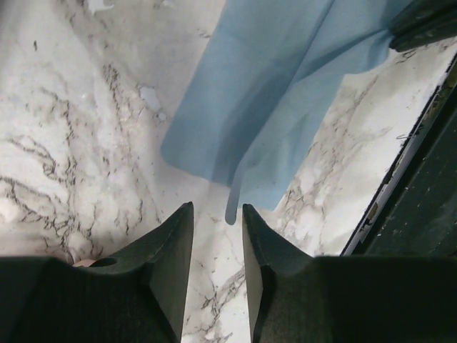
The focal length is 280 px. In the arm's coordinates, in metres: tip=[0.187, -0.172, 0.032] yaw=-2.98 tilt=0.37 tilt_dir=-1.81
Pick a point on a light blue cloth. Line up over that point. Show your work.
Light blue cloth: at (276, 60)
Going straight down, the gripper lands at: (213, 187)
Offset right in the image ≈ 0.031 m
Offset up in the image ≈ 0.072 m
Image right, in the arm's axes = (cos(yaw), sin(yaw)) = (cos(-2.98), sin(-2.98)) = (-0.987, -0.161)
Image up, in the arm's axes = (-sin(yaw), cos(yaw)) = (0.161, -0.987)
Move = offset right × image right + offset up × image up = 0.031 × (-0.987, -0.161) + 0.072 × (0.161, -0.987) = (-0.019, -0.076) m
Goal = tip + move = (0.187, -0.172) + (-0.019, -0.076) = (0.168, -0.248) m
Distance to move = √((-0.019)² + (-0.076)²) = 0.078 m
Lined up before the move (within 0.02 m)? 0.078 ≥ 0.02, so no
